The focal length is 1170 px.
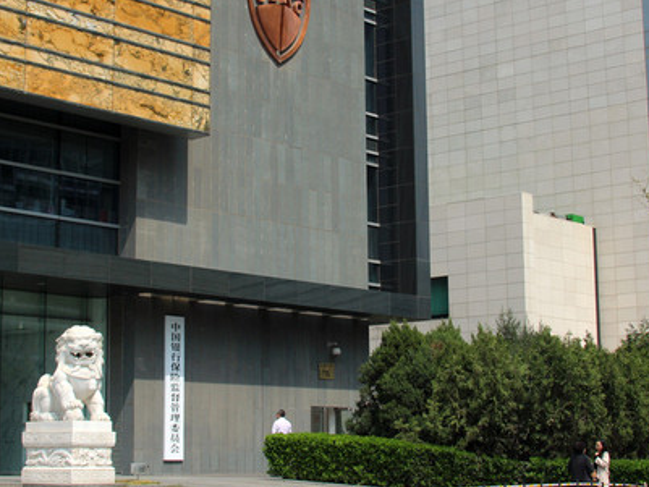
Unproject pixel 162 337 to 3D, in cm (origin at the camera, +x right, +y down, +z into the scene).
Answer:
(-454, 264, 3274)

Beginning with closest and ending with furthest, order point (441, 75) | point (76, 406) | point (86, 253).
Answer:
point (76, 406) → point (86, 253) → point (441, 75)

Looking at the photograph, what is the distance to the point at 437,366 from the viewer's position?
31812 mm

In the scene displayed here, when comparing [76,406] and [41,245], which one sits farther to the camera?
[41,245]

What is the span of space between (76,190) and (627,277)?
1206 inches

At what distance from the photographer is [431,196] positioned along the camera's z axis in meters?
60.8

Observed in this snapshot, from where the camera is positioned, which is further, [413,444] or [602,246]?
[602,246]

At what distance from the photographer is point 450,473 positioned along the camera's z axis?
2992 centimetres

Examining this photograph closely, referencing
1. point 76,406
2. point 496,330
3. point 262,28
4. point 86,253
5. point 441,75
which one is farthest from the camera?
point 441,75

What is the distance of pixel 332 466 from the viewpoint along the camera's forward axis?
30360 mm

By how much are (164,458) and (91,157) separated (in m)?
8.50

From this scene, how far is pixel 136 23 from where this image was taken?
3023 centimetres

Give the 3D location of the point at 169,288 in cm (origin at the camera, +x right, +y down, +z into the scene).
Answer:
(-419, 122, 3141)

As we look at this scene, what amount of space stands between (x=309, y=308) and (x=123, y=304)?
21.5 feet

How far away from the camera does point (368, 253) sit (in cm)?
3859

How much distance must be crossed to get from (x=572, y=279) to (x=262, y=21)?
77.4 ft

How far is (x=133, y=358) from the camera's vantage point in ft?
105

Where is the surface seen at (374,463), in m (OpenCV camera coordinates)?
(1.26, 5.56, 29.87)

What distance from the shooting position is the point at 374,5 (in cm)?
4063

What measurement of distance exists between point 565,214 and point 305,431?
80.4 feet

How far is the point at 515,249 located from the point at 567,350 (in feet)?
66.5

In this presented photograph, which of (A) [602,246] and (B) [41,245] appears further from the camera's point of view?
(A) [602,246]

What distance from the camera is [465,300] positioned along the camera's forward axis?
52028mm
